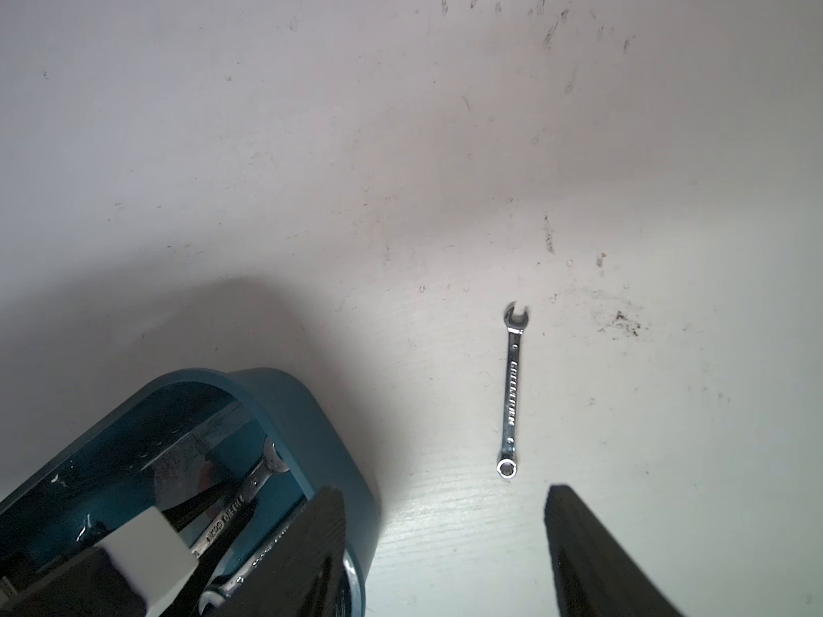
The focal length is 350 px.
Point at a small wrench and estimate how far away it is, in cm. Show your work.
Pixel: (514, 326)
Edge pixels: (508, 479), (516, 320)
Size in pixels = √((516 − 508)² + (479 − 320)²) = 159 px
Actual size ≈ 9.4 cm
Distance from the camera = focal length × actual size ÷ size in pixels = 350 × 9.4 ÷ 159 = 20.7 cm
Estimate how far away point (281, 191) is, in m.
0.234
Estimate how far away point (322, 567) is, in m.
0.081
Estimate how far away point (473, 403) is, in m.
0.221
